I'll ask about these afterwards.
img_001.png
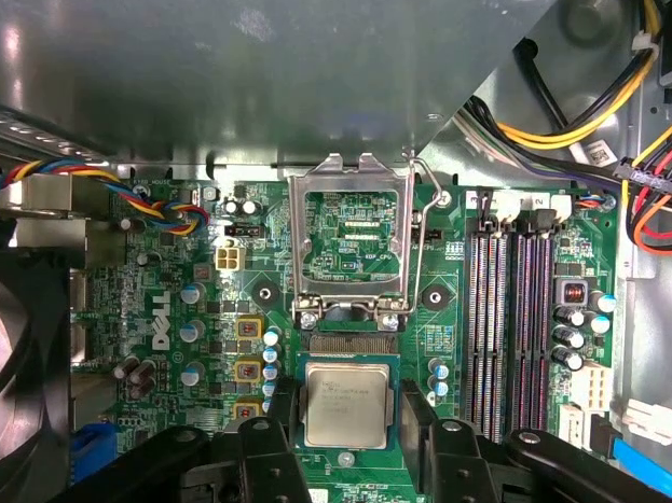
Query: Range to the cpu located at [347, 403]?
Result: about 0.156 m
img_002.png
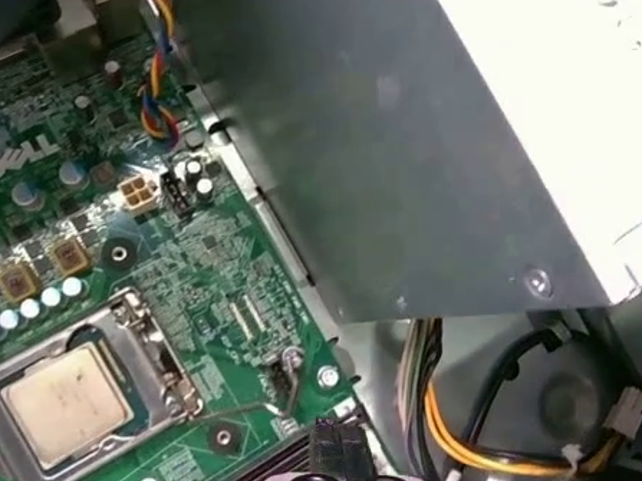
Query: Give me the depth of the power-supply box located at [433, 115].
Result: about 0.096 m
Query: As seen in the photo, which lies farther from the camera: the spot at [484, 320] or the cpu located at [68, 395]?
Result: the spot at [484, 320]
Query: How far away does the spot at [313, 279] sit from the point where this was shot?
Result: about 0.223 m
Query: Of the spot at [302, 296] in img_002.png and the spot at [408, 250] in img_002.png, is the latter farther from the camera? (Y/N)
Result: N
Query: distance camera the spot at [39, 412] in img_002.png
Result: about 0.181 m
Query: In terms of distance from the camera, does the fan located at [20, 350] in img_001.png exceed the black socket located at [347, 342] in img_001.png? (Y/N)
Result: N
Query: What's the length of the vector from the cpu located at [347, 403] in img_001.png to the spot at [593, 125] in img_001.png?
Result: about 0.128 m
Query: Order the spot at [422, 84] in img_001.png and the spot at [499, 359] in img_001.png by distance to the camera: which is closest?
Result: the spot at [422, 84] in img_001.png
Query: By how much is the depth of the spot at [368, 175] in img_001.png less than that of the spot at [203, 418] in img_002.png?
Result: 0.038 m
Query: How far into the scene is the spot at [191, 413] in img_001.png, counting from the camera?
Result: about 0.189 m
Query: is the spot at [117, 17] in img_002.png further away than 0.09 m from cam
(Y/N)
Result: Y
